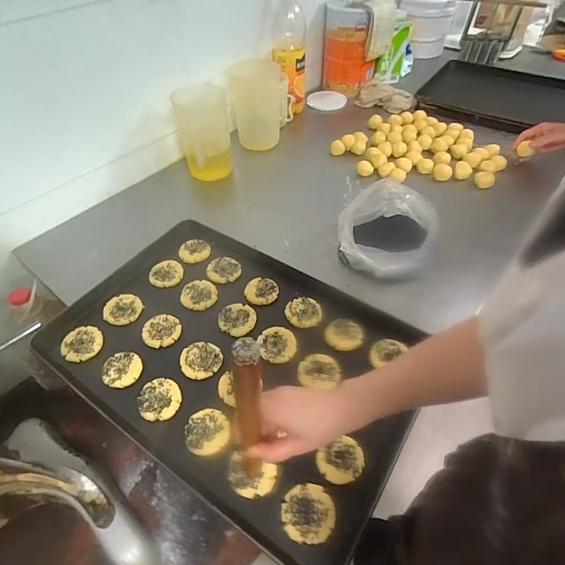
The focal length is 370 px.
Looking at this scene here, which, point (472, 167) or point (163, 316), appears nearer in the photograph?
point (163, 316)

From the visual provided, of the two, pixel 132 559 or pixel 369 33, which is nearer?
pixel 132 559

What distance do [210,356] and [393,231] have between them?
0.42 metres

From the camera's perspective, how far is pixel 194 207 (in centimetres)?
106.4

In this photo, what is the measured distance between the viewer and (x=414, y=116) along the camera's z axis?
111.5 centimetres

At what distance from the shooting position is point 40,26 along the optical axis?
0.72 m

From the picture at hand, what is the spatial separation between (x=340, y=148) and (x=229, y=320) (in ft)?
2.04

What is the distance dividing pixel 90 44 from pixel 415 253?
80.7 cm

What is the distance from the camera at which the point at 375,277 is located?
28.17 inches

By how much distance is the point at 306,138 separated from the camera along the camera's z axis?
1.23 m

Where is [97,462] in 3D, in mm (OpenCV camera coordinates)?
(-416, 404, 842)

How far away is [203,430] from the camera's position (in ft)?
1.78

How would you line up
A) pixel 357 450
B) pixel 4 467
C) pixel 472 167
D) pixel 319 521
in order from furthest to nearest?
pixel 472 167 → pixel 4 467 → pixel 357 450 → pixel 319 521

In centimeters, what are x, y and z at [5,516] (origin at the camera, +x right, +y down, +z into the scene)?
(-54.4, 46.0, 73.6)

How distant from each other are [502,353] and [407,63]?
1.41 m

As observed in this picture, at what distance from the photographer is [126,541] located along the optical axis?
68.1 centimetres

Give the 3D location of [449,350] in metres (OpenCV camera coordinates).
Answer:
(0.172, 0.069, 0.384)

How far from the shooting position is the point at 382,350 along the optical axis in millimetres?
611

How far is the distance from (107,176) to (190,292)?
456mm

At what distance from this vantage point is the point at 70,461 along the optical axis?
75.7 cm

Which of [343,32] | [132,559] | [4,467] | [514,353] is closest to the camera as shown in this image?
[514,353]

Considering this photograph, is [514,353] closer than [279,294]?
Yes

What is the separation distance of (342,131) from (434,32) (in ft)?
1.76
